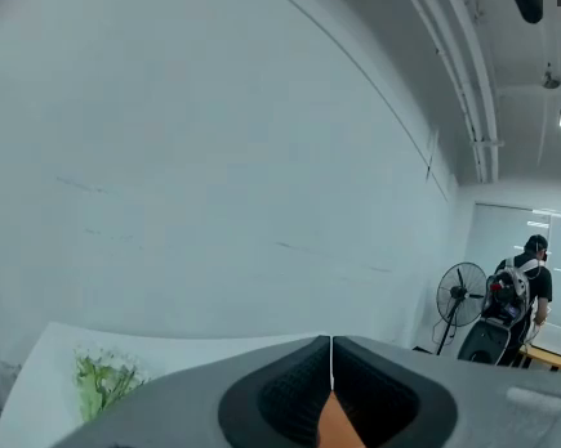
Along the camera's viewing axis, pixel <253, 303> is 29.6 inches out.
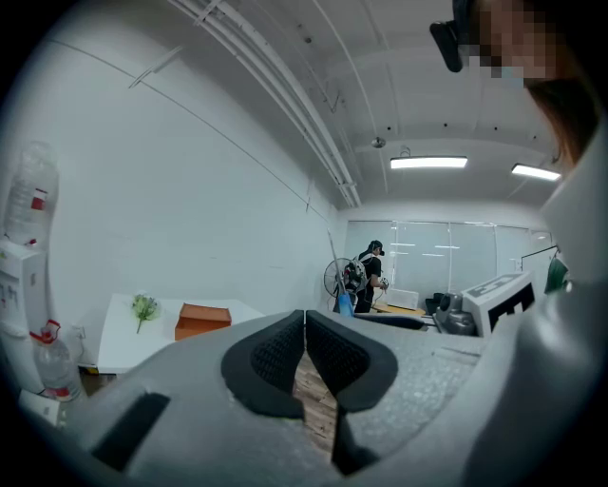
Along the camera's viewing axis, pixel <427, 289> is 86.2 inches out.
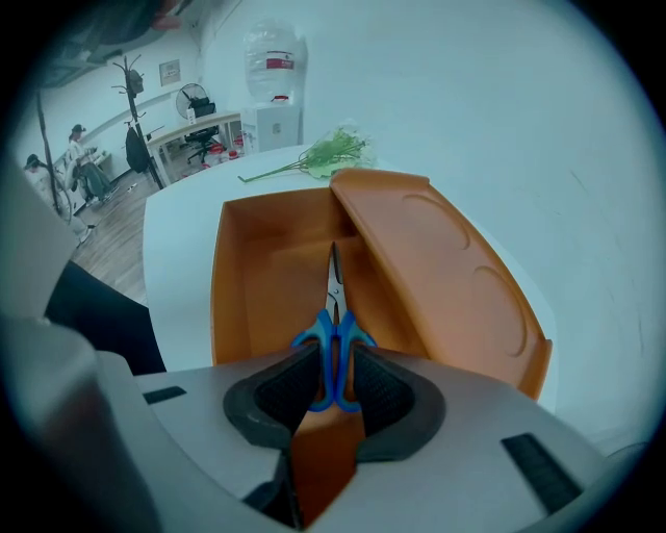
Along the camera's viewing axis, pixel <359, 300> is 5.9 inches out.
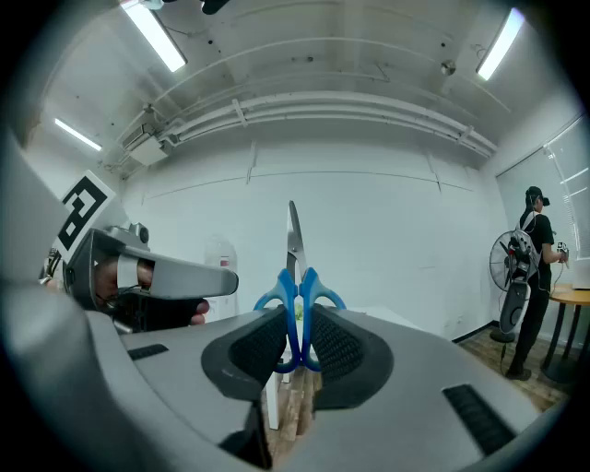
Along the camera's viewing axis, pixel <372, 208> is 53.2 inches out.
